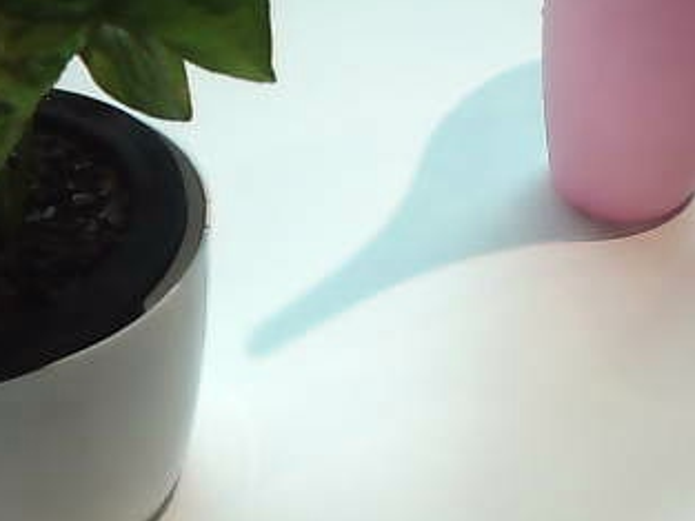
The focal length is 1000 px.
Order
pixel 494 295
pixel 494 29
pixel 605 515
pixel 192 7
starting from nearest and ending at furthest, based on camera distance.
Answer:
pixel 192 7
pixel 605 515
pixel 494 295
pixel 494 29

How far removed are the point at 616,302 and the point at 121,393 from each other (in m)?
0.261

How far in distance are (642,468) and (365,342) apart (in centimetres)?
12.9

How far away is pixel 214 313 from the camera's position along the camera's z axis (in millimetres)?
455

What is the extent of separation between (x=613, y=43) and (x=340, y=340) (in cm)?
17.0

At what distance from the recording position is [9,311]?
10.86 inches

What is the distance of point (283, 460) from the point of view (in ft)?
1.301

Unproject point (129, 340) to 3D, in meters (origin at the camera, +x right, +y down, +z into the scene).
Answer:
(-0.060, 0.022, 0.276)

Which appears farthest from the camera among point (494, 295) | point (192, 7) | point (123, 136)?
point (494, 295)

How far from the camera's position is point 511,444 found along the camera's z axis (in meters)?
0.405

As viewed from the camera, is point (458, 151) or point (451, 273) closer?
point (451, 273)

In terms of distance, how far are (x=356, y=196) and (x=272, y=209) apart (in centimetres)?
4.5

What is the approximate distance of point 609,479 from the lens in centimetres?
39.3

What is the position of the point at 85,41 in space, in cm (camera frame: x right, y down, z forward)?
(-6.0, -5.0, 23.6)

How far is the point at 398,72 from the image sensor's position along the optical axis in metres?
0.611

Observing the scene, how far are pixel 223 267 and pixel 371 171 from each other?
0.346 ft

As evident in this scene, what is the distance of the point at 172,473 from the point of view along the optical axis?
36.6cm

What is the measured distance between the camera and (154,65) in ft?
0.831

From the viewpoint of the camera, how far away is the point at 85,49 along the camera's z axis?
0.239 metres

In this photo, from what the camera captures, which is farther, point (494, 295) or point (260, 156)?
point (260, 156)

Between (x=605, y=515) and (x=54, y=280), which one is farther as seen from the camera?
(x=605, y=515)

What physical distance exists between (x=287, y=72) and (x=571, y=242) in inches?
8.24

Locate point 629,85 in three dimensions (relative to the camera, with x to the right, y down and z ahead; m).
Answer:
(0.119, -0.074, 0.430)
